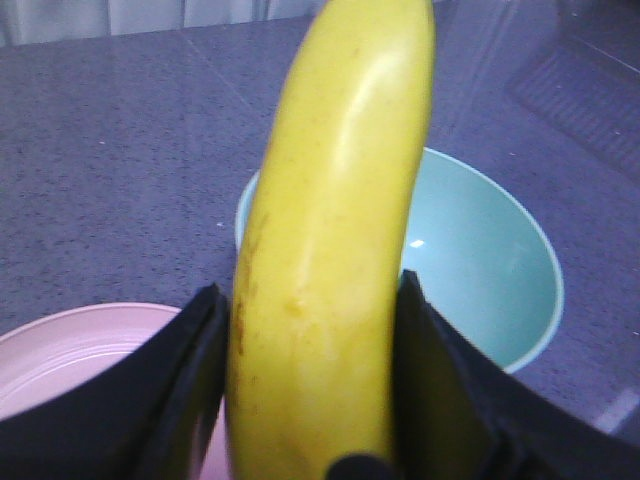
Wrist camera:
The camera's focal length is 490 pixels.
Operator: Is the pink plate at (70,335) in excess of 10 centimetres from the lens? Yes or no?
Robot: Yes.
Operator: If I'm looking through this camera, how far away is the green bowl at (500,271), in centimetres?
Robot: 33.8 centimetres.
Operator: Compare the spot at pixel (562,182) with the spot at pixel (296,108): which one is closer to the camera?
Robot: The spot at pixel (296,108).
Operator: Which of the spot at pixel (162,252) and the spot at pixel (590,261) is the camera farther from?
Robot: The spot at pixel (590,261).
